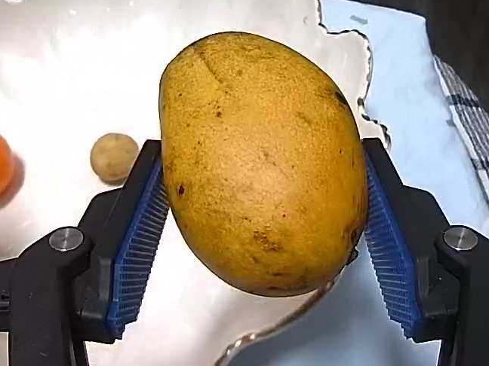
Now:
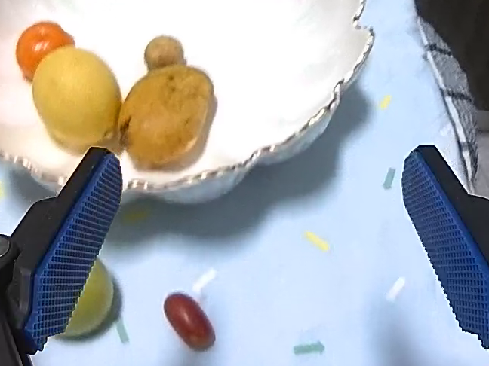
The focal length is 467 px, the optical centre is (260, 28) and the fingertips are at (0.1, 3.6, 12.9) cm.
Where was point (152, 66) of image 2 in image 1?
[102, 177]
